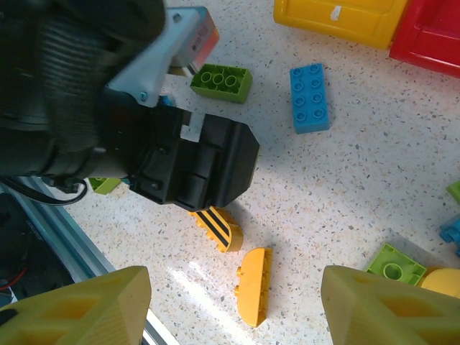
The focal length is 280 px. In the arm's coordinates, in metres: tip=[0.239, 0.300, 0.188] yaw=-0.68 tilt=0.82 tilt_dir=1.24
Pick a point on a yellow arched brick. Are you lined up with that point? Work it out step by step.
Yellow arched brick: at (253, 286)
Where the gripper would land, going straight down: (303, 268)
Offset right in the image ≈ -0.038 m
Offset up in the image ≈ -0.014 m
Image right, in the arm's axes = (cos(yaw), sin(yaw)) = (cos(-0.68), sin(-0.68)) = (0.778, -0.629)
Image up, in the arm's axes = (-sin(yaw), cos(yaw)) = (0.629, 0.778)
Move = offset right × image right + offset up × image up = -0.038 × (0.778, -0.629) + (-0.014) × (0.629, 0.778) = (-0.038, 0.013) m
New position = tip + move = (0.239, 0.300) + (-0.038, 0.013) = (0.201, 0.313) m
Length of the move = √((-0.038)² + 0.013²) = 0.040 m
Lined up (within 0.02 m)? 0.040 ≥ 0.02, so no
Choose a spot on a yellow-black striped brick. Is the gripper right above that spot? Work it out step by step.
Yellow-black striped brick: at (219, 228)
Where the gripper would land, going straight down: (303, 268)
Offset right in the image ≈ -0.068 m
Offset up in the image ≈ 0.035 m
Image right, in the arm's axes = (cos(yaw), sin(yaw)) = (cos(-0.68), sin(-0.68)) = (0.778, -0.629)
Image up, in the arm's axes = (-sin(yaw), cos(yaw)) = (0.629, 0.778)
Move = offset right × image right + offset up × image up = -0.068 × (0.778, -0.629) + 0.035 × (0.629, 0.778) = (-0.031, 0.070) m
New position = tip + move = (0.239, 0.300) + (-0.031, 0.070) = (0.208, 0.370) m
Length of the move = √((-0.031)² + 0.070²) = 0.077 m
Lined up (within 0.02 m)? 0.077 ≥ 0.02, so no
